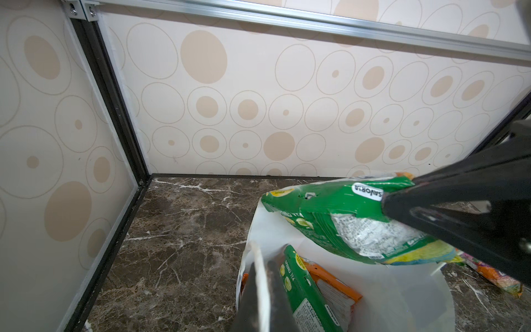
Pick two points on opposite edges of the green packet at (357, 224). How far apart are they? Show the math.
Physical size ≈ 5.9 cm
Edges: (356, 177), (358, 260)
Apparent size = √((358 − 356)² + (260 − 177)²) = 83 px
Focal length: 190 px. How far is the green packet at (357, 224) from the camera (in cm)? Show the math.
Distance from the camera = focal length × physical size / apparent size = 190 × 5.9 / 83 = 13.5 cm
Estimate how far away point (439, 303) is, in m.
0.177
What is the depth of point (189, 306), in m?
0.351
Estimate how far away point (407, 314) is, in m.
0.200
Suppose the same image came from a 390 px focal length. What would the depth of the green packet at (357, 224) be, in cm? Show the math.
Distance from the camera = focal length × physical size / apparent size = 390 × 5.9 / 83 = 27.7 cm
